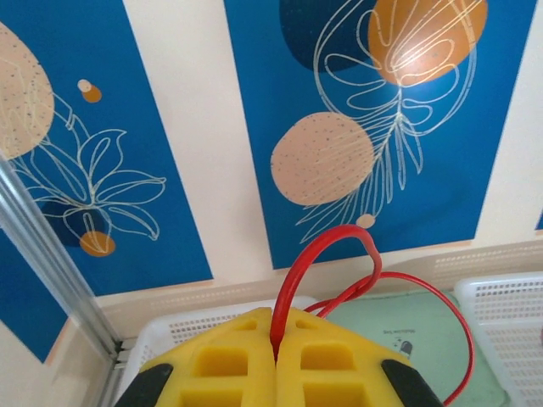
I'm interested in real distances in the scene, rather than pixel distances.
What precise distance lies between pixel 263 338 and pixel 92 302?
74.0 cm

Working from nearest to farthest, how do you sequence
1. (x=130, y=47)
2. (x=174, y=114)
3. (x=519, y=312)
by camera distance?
(x=130, y=47)
(x=174, y=114)
(x=519, y=312)

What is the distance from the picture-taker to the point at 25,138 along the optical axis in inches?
19.49

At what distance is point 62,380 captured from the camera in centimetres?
60.5

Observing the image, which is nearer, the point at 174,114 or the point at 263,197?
the point at 174,114

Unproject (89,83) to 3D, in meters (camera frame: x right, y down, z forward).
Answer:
(-0.254, -0.166, 0.460)

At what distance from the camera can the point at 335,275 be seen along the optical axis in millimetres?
702

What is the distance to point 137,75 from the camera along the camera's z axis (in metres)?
0.460

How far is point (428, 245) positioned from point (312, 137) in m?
0.348

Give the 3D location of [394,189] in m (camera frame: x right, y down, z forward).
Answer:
(0.218, -0.024, 0.596)

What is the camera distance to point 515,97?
0.515m

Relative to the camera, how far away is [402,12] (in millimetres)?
441

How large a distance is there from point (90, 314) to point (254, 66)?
0.588m

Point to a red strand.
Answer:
(288, 284)

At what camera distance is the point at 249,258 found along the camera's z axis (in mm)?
661

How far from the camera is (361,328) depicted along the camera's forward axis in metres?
0.585

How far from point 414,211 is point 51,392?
0.726m
